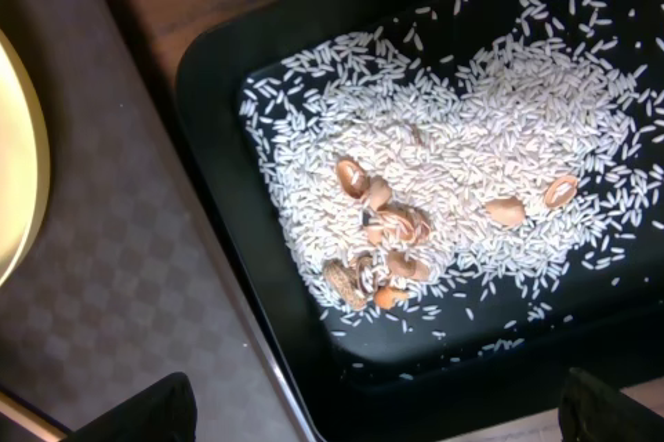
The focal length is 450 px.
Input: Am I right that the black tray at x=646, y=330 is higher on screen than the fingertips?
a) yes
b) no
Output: a
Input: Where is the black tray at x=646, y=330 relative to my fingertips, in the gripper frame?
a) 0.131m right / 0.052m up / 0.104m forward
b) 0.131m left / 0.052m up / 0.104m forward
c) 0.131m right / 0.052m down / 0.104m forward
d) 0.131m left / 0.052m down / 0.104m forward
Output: c
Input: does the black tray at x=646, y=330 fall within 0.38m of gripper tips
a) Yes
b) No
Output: a
